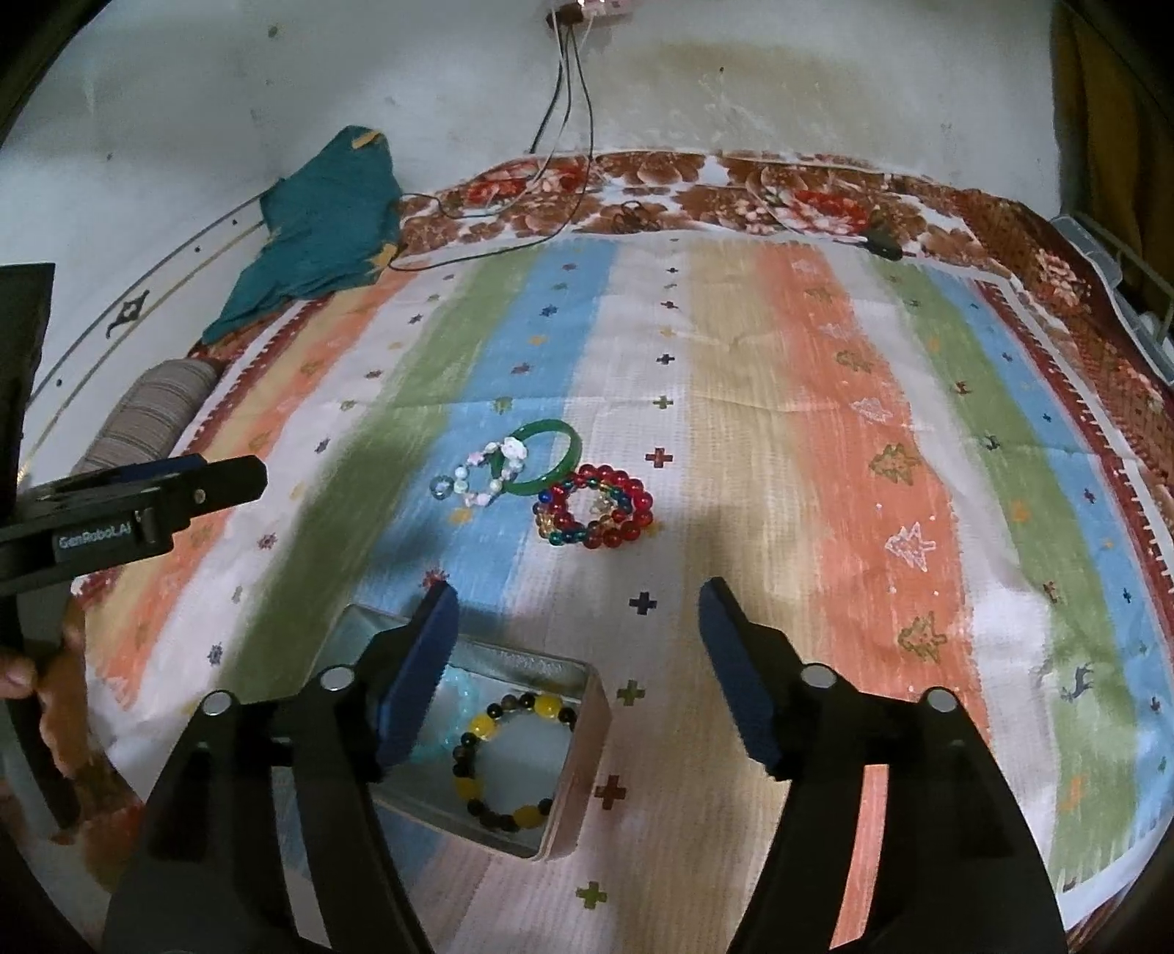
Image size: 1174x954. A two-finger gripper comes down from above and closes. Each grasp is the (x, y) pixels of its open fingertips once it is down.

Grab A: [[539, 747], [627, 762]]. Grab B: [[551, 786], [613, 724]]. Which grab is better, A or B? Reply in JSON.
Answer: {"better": "A", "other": "finger_hits_object"}

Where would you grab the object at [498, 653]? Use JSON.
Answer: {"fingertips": [[549, 763], [608, 776]]}

